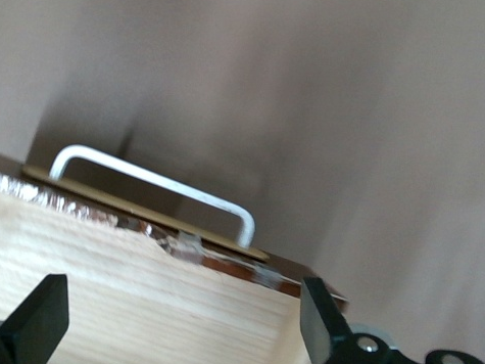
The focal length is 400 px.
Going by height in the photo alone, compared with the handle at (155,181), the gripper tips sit lower.
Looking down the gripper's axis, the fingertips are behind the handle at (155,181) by 0.15 metres.
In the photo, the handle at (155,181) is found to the left of the gripper.
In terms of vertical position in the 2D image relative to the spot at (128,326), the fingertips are further up.
